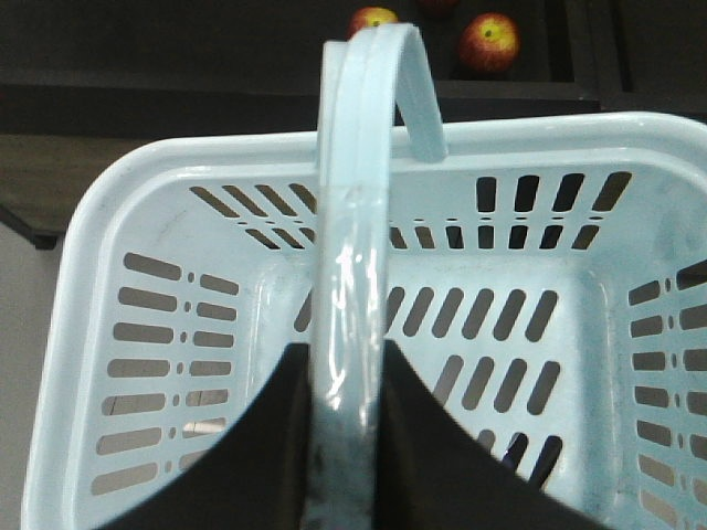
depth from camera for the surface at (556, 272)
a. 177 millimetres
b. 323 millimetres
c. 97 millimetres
b

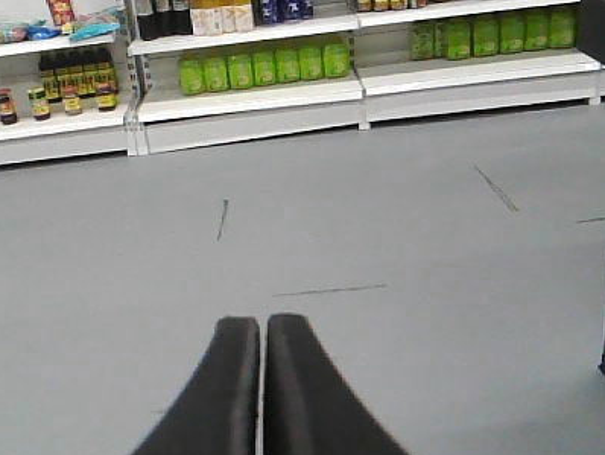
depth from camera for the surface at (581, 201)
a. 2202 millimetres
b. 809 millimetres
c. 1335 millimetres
a

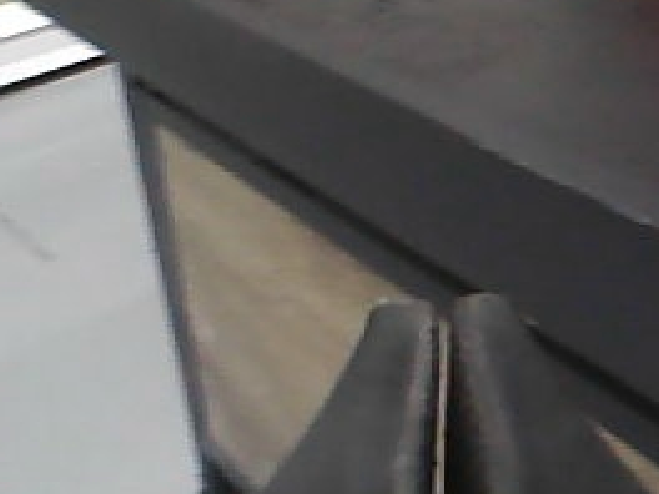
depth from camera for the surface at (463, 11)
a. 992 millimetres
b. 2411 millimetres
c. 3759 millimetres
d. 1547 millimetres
a

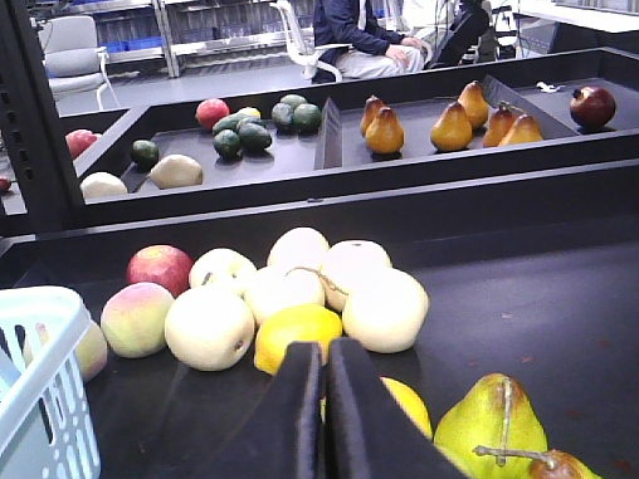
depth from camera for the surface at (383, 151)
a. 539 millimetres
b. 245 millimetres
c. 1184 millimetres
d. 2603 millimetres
c

